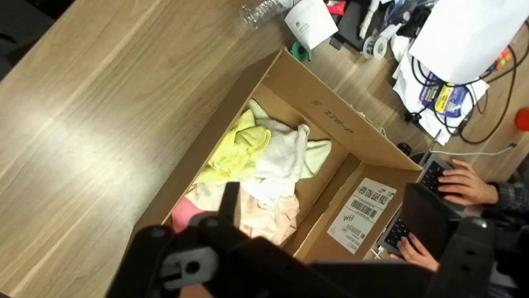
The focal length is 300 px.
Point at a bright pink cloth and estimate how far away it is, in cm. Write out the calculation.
Pixel: (186, 209)
Opposite edges: (172, 222), (193, 204)
Span in pixels = √((193 - 172)² + (222 - 204)²) = 28 px
Physical span ≈ 6.8 cm
Depth = focal length × physical span / span in pixels = 300 × 6.8 / 28 = 72.9 cm
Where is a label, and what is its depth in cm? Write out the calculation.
Pixel: (366, 204)
Opposite edges: (340, 243), (380, 183)
Span in pixels = √((380 - 340)² + (243 - 183)²) = 72 px
Physical span ≈ 15.1 cm
Depth = focal length × physical span / span in pixels = 300 × 15.1 / 72 = 62.9 cm
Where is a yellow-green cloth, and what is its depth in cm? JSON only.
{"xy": [243, 144], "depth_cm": 65.7}
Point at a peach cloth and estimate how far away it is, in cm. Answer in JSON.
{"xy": [267, 222], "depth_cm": 72.1}
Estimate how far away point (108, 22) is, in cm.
62.9
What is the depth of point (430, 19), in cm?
78.3
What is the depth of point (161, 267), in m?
0.092
